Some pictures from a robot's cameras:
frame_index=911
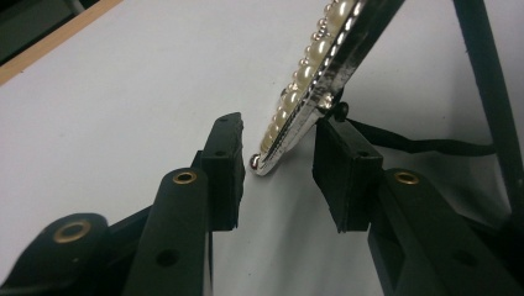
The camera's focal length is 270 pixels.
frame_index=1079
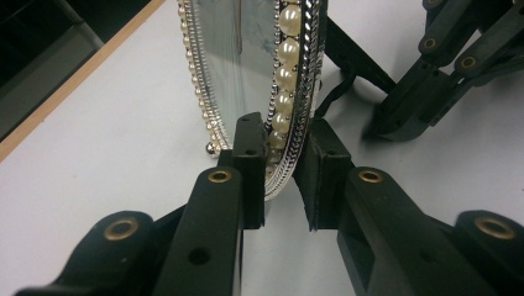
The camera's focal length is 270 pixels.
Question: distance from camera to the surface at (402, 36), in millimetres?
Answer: 209

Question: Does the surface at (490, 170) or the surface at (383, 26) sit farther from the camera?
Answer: surface at (383, 26)

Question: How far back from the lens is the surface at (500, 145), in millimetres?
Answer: 138

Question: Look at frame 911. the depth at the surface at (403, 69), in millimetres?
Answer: 188

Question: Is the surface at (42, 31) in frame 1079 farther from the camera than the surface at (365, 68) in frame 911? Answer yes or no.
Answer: yes

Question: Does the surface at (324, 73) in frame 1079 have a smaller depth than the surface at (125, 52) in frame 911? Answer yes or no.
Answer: yes

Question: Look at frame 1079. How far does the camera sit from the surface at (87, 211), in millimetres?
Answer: 203

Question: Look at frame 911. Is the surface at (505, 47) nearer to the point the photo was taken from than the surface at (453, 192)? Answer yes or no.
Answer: no

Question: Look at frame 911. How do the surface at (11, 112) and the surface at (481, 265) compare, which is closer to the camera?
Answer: surface at (481, 265)

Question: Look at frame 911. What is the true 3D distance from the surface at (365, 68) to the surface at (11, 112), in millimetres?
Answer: 299

